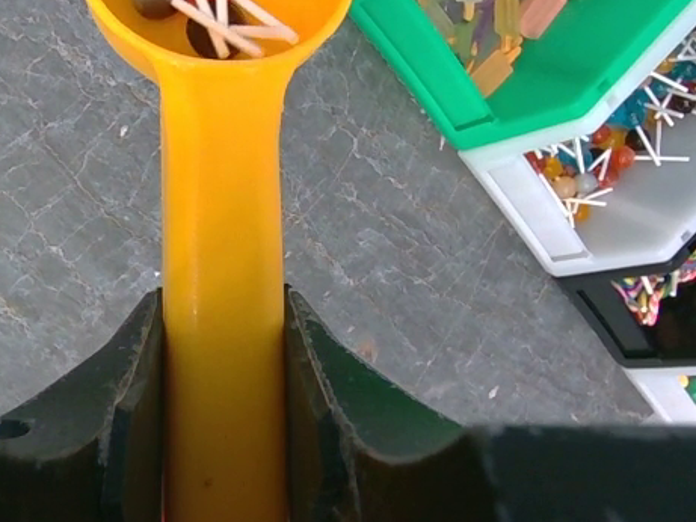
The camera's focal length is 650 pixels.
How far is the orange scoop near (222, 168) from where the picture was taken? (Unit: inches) Roughly 4.6 inches.
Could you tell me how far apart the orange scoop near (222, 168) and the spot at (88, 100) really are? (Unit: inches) Roughly 8.1 inches.
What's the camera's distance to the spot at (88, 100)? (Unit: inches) Roughly 11.3 inches.
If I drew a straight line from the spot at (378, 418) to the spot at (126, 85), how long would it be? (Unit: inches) Roughly 10.2 inches.
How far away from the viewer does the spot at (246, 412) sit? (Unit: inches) Roughly 4.5 inches.
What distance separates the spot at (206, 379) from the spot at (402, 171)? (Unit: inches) Roughly 11.5 inches.
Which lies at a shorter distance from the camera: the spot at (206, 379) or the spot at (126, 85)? The spot at (206, 379).
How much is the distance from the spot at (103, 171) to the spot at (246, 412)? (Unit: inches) Roughly 9.0 inches.
